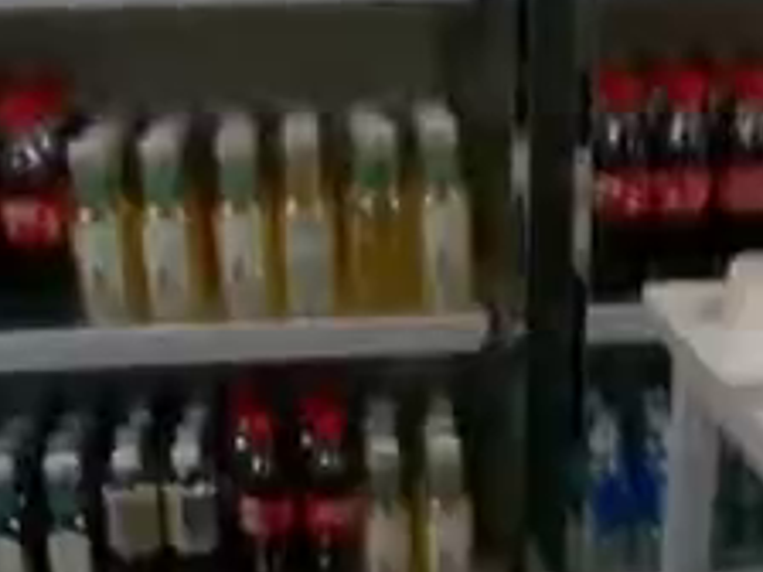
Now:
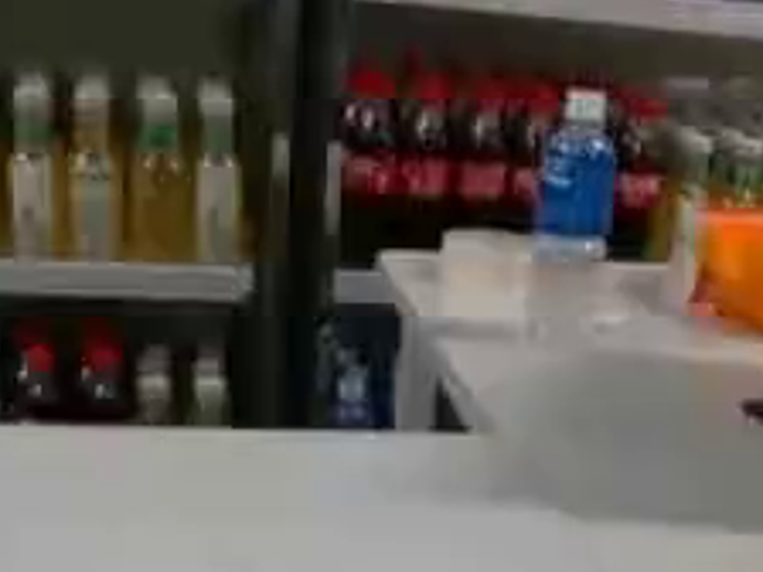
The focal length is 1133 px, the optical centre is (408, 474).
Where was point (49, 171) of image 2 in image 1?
[258, 224]
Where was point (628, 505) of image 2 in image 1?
out of view
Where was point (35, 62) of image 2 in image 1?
[236, 106]
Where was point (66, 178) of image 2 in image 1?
[276, 230]
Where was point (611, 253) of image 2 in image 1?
out of view
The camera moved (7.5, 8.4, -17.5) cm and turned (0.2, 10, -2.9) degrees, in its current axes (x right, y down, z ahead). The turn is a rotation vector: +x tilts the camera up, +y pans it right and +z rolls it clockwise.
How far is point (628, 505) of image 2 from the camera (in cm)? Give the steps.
Match in image 1: out of view, so can't triangulate
Estimated depth ≈ 65.2 cm
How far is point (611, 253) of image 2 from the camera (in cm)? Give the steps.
Match in image 1: out of view, so can't triangulate
Estimated depth ≈ 151.3 cm
